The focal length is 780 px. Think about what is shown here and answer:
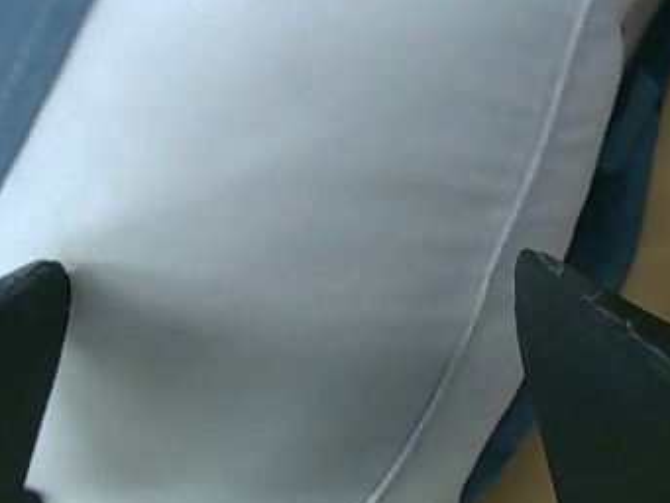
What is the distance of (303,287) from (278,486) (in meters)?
0.046

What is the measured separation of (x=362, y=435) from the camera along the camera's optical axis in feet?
0.546

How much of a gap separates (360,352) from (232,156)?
4.7cm

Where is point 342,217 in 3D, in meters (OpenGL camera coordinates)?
(0.001, 0.007, -0.149)

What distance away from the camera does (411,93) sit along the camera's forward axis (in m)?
0.144

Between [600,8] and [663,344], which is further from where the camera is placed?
[600,8]

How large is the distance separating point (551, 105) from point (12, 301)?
105 mm

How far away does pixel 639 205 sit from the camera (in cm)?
26.2

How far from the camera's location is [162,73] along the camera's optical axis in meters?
0.145

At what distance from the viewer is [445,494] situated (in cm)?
18.5

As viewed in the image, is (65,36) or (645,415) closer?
(645,415)

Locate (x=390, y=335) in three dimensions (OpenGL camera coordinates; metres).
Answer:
(0.011, -0.016, -0.157)

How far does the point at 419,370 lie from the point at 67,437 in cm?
7.5

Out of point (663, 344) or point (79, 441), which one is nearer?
point (663, 344)

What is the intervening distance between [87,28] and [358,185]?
62 mm

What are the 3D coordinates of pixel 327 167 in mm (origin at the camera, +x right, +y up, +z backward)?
(-2, 16, -146)

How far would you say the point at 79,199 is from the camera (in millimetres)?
151

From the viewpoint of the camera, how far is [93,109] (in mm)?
149

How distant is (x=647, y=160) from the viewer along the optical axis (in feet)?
0.849

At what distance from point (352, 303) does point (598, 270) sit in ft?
0.446

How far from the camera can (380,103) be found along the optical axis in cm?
14.4
